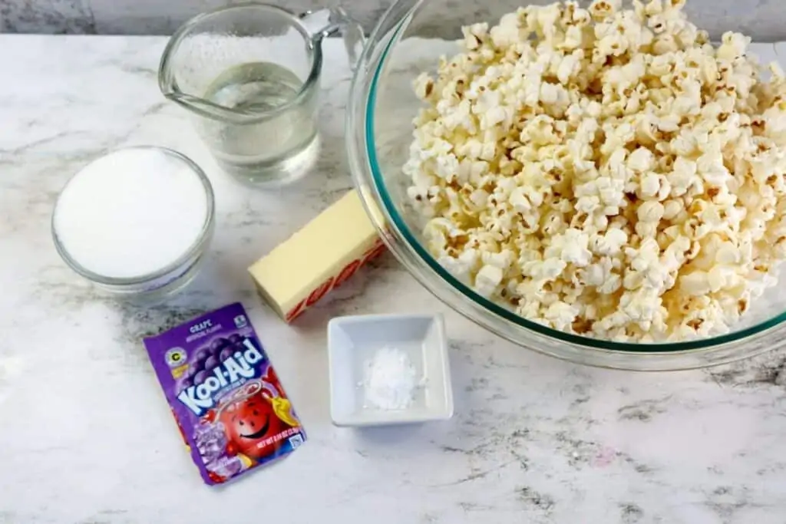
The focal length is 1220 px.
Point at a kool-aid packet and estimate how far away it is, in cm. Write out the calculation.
Position in the image: (225, 394)
Endpoints: (189, 322), (259, 463)
Size in pixels = sqrt((259 - 189)^2 + (463 - 322)^2) = 157 px
True size ≈ 10.4 cm
Depth = focal length * true size / size in pixels = 1220 * 10.4 / 157 = 80.8 cm
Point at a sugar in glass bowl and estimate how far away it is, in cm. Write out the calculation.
Position in the image: (135, 222)
Endpoints: (57, 248), (212, 196)
Size in pixels = sqrt((212 - 57)^2 + (248 - 196)^2) = 163 px
True size ≈ 10.8 cm
Depth = focal length * true size / size in pixels = 1220 * 10.8 / 163 = 80.8 cm
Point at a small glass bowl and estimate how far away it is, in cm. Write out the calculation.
Position in the image: (163, 275)
Endpoints: (104, 291), (215, 202)
Size in pixels = sqrt((215 - 104)^2 + (291 - 202)^2) = 142 px
True size ≈ 9.3 cm
Depth = focal length * true size / size in pixels = 1220 * 9.3 / 142 = 79.9 cm
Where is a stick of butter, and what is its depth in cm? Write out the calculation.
Position in the image: (318, 257)
Endpoints: (265, 301), (378, 209)
Size in pixels = sqrt((378 - 265)^2 + (301 - 209)^2) = 146 px
True size ≈ 9.5 cm
Depth = focal length * true size / size in pixels = 1220 * 9.5 / 146 = 79.4 cm
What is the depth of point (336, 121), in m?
0.89
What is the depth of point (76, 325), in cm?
82.8
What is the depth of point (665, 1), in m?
0.80
